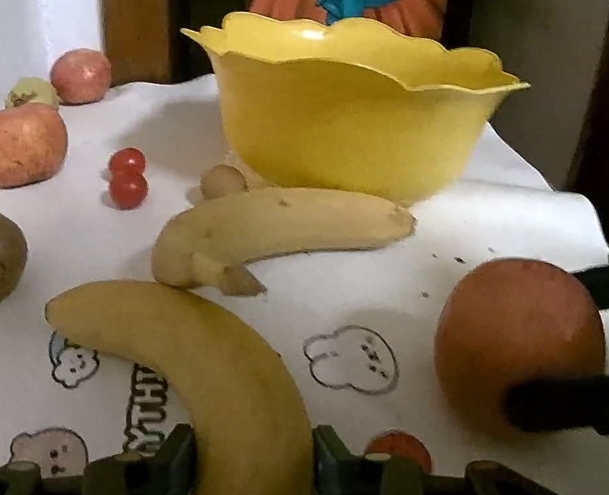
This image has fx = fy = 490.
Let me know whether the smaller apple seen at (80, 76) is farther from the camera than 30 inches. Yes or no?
No.
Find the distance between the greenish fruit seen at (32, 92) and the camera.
Its depth is about 38.8 centimeters.
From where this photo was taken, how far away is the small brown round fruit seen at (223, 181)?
I'd say 29.1 centimeters.
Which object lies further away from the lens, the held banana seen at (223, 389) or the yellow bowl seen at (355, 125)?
Probably the yellow bowl.
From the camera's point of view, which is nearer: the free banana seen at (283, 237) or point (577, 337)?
Going with point (577, 337).
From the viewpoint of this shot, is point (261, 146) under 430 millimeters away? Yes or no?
Yes.
